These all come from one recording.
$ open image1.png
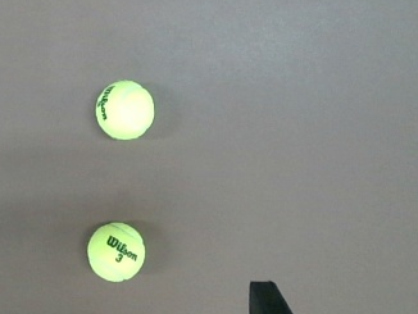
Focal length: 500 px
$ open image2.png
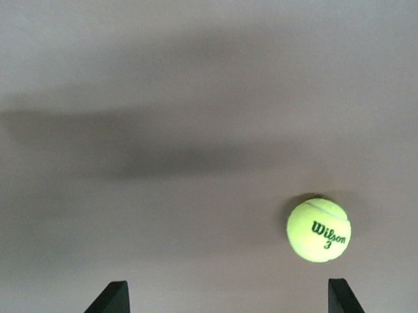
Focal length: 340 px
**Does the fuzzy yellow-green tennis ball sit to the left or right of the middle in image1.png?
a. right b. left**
b.

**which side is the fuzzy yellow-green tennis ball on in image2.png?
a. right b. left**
a.

